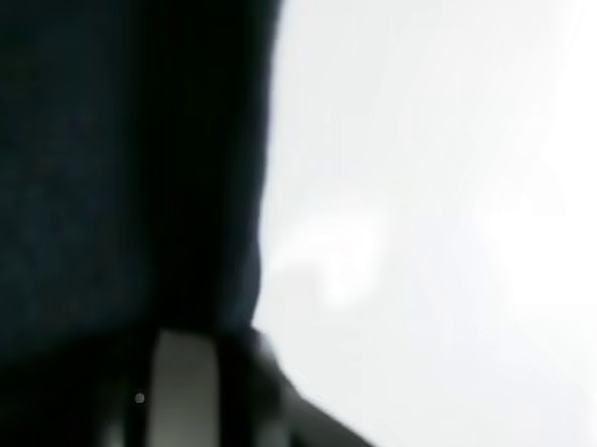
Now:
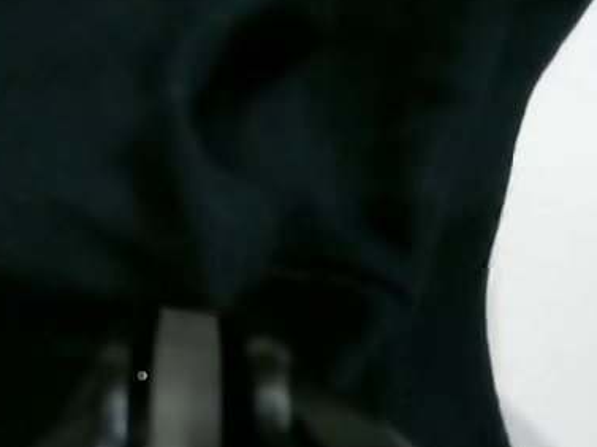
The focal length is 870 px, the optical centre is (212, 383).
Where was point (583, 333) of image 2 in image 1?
out of view
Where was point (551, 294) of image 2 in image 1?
out of view
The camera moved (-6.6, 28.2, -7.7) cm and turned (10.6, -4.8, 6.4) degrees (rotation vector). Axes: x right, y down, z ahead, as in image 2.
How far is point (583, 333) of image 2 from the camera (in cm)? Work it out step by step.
Same point in image 1: out of view, so can't triangulate
Depth by eye ≈ 16.1 cm
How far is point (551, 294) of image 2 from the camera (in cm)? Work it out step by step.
Same point in image 1: out of view, so can't triangulate
Depth by eye ≈ 16.1 cm
